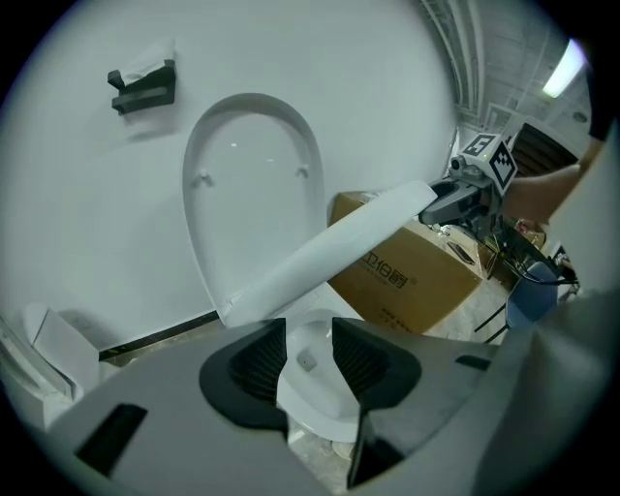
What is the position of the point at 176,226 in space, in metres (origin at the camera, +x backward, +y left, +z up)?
(-0.411, 0.473, 0.080)

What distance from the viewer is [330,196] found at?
0.813m

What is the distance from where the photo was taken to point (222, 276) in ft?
1.153

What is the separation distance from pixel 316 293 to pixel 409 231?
0.472 m

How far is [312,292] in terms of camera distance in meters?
0.506

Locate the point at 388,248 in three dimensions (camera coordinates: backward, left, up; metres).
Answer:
(-0.656, -0.382, 0.000)

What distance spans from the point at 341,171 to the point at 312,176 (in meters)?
0.429

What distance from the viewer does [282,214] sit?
1.351 ft

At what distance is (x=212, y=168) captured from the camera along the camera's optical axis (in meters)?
0.246

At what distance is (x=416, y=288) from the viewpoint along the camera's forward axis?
58.2cm

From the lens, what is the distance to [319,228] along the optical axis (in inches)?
19.50

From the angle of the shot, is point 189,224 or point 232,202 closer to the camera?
point 189,224

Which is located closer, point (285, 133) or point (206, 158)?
point (206, 158)

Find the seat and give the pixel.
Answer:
[320,257]

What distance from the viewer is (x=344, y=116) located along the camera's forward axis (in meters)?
0.548

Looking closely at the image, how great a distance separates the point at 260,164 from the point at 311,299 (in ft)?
1.429

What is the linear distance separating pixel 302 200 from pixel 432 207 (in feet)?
1.131

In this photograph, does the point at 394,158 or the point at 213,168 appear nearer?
the point at 213,168
